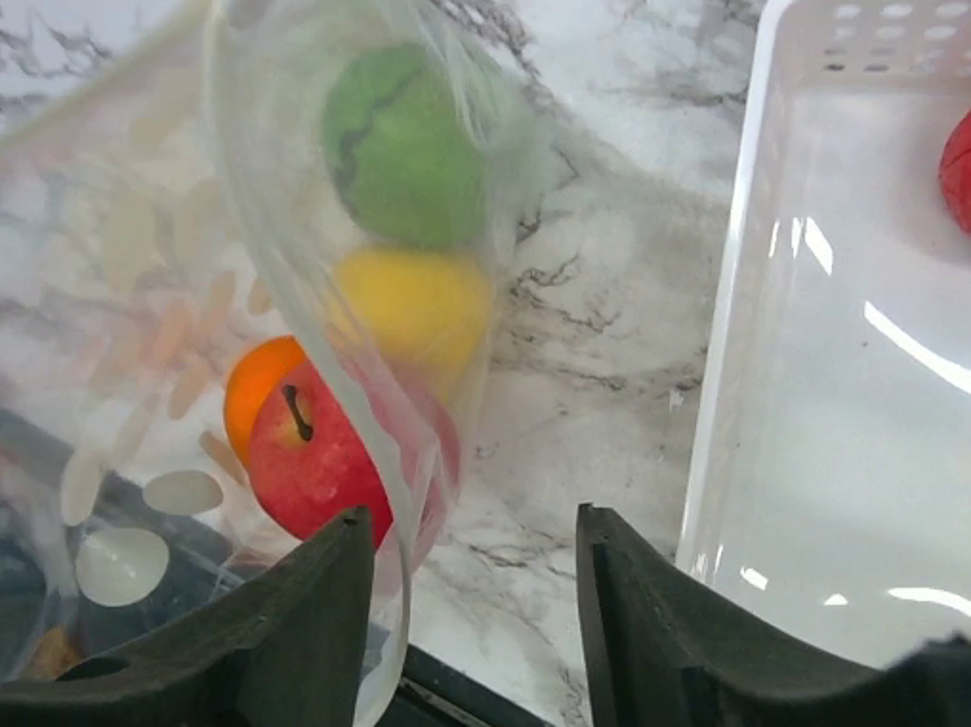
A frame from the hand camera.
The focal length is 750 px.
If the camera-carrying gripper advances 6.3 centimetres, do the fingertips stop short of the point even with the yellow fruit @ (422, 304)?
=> Yep.
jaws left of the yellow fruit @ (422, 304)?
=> Nope.
